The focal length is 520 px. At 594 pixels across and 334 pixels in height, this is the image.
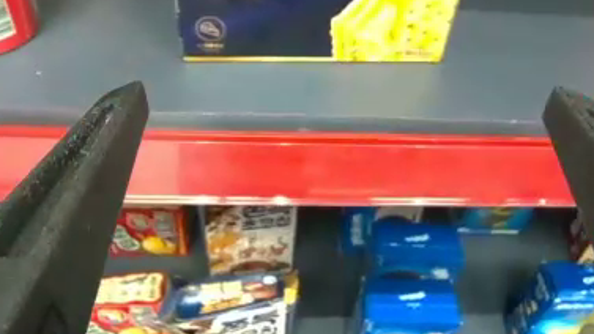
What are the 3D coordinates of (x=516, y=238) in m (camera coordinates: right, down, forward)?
(0.311, 0.101, 0.755)

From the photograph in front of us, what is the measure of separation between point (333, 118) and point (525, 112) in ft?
0.367

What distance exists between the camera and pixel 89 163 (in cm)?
9.6

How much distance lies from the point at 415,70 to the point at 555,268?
1.201ft

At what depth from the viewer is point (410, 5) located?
289mm

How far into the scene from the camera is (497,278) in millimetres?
713

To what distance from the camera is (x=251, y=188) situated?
0.284 m

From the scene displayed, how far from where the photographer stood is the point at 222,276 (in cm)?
50.7

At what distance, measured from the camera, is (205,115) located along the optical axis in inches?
10.79

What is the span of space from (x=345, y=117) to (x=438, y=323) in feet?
1.032

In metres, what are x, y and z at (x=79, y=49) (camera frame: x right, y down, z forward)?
(-0.127, -0.069, 0.306)

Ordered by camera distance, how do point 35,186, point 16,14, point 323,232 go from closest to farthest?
point 35,186
point 16,14
point 323,232

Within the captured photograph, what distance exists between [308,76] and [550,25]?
19.1cm

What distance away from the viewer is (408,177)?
0.289 metres

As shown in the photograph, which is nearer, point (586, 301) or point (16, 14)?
point (16, 14)

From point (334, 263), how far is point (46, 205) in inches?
23.95

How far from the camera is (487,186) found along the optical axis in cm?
29.4

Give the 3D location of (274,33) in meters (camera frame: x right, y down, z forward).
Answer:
(-0.012, -0.075, 0.293)

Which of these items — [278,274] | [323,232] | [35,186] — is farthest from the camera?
[323,232]

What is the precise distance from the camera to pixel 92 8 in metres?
0.336

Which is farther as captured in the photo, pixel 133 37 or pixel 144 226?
pixel 144 226

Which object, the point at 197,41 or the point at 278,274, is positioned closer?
the point at 197,41
